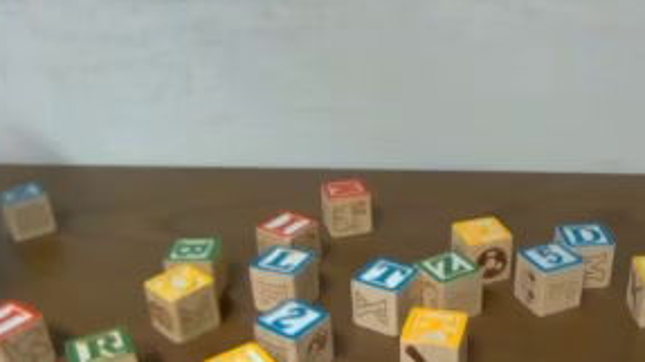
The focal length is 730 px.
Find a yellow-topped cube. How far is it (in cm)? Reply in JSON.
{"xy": [434, 333], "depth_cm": 36.8}
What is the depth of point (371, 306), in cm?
41.4
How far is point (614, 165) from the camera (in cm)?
60.4
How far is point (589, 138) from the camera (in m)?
0.595
